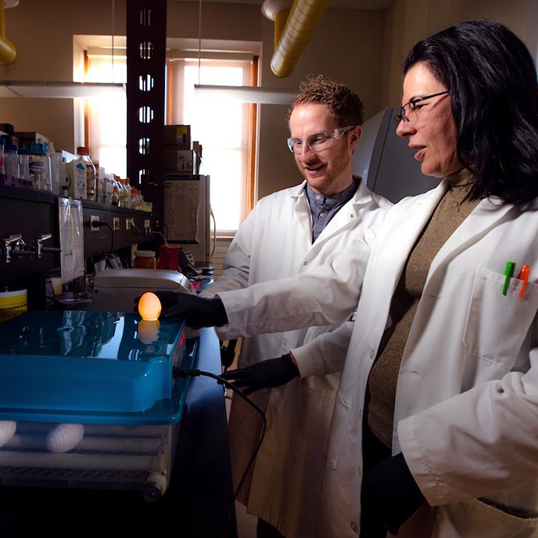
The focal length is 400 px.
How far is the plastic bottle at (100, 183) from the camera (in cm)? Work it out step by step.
Endpoints: (99, 164), (101, 203)
True size ≈ 17.4 cm
Size in pixels = √((101 − 99)² + (203 − 164)²) = 39 px
Depth = focal length × true size ÷ size in pixels = 400 × 17.4 ÷ 39 = 178.5 cm
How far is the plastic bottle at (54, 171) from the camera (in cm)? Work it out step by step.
Endpoints: (52, 142), (57, 194)
True size ≈ 17.1 cm
Size in pixels = √((57 − 52)² + (194 − 142)²) = 52 px
Depth = focal length × true size ÷ size in pixels = 400 × 17.1 ÷ 52 = 131.5 cm
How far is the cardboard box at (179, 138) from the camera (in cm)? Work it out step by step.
Endpoints: (163, 137), (191, 137)
True size ≈ 25.7 cm
Size in pixels = 191 − 163 = 28 px
Depth = focal length × true size ÷ size in pixels = 400 × 25.7 ÷ 28 = 367.1 cm
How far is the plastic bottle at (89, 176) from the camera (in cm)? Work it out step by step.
Endpoints: (83, 146), (95, 200)
True size ≈ 21.7 cm
Size in pixels = √((95 − 83)² + (200 − 146)²) = 55 px
Depth = focal length × true size ÷ size in pixels = 400 × 21.7 ÷ 55 = 157.8 cm
